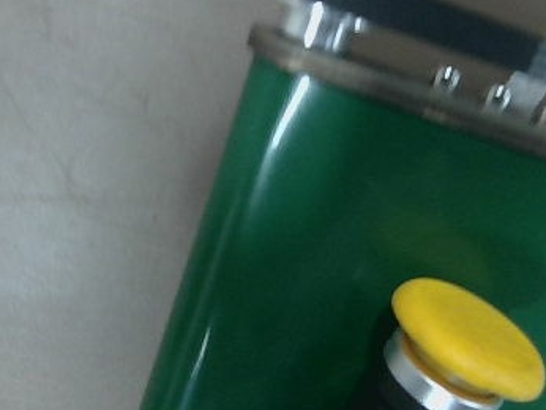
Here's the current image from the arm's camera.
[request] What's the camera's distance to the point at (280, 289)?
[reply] About 7.0 in.
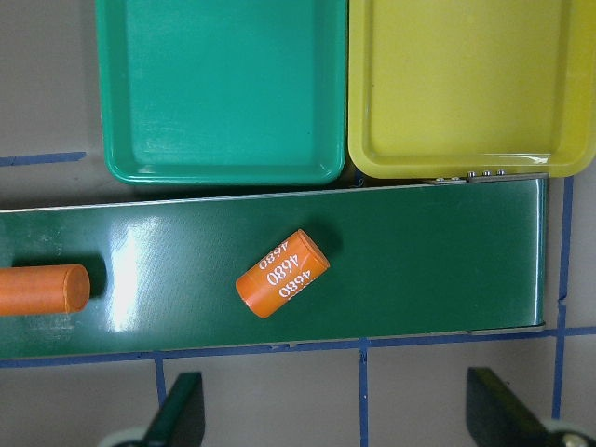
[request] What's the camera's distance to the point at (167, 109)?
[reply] About 18.3 in.
